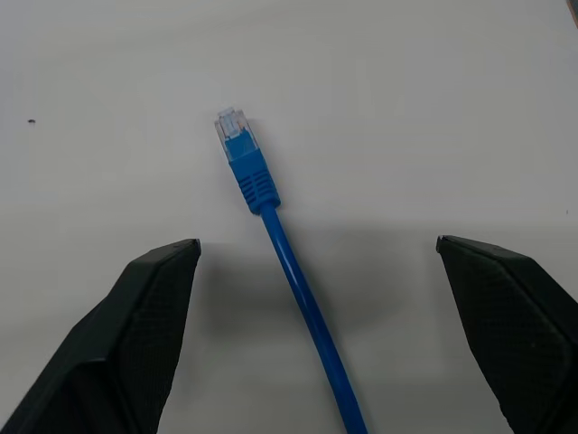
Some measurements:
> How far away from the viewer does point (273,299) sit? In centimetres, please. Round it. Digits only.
11
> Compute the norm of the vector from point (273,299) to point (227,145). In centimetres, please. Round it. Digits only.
5
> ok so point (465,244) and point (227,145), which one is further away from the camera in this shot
point (227,145)
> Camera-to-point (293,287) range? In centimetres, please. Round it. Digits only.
10
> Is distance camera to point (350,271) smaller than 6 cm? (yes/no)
no
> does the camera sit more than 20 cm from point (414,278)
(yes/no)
no
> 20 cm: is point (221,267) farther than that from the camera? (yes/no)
no
